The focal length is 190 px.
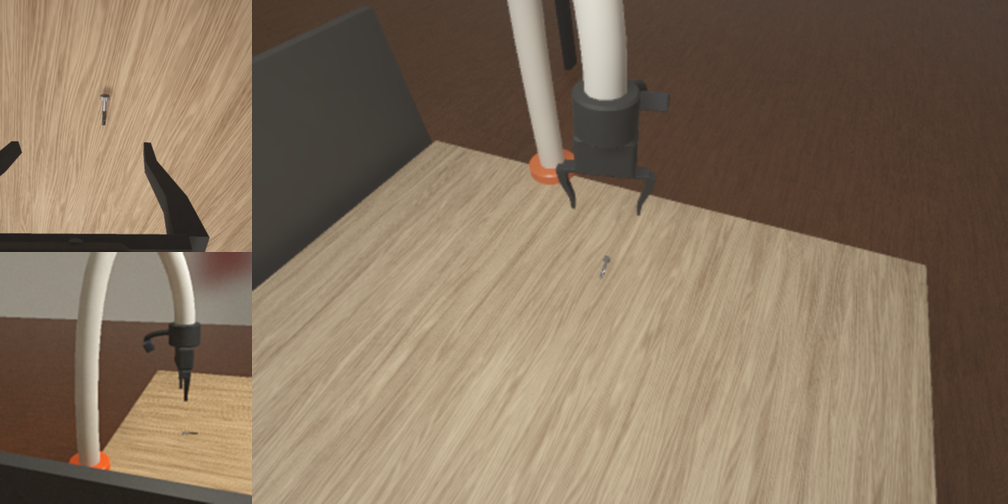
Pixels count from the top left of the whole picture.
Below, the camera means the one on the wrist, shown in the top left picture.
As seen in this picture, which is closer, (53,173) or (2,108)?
(2,108)

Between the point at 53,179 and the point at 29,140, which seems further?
the point at 53,179

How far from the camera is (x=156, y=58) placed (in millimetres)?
202

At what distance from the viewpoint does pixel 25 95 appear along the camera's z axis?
0.240 meters

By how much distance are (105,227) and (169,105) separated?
10.30 inches

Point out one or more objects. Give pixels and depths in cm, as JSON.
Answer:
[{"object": "bolt", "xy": [105, 99], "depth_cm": 21.8}]

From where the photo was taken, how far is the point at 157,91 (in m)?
0.219

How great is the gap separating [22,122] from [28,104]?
0.032 m

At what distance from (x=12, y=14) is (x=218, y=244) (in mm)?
462

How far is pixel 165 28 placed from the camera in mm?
187

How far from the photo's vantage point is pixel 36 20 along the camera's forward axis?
0.648 ft

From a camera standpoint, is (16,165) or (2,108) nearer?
(2,108)

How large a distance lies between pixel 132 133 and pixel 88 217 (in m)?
0.194

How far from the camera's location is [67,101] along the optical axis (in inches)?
9.37

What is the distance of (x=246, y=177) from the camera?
26.5 cm

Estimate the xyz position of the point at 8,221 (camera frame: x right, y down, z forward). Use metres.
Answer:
(-0.225, 0.182, 0.372)

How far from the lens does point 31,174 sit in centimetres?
30.5

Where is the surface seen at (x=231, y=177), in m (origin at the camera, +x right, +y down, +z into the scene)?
(0.152, 0.074, 0.267)
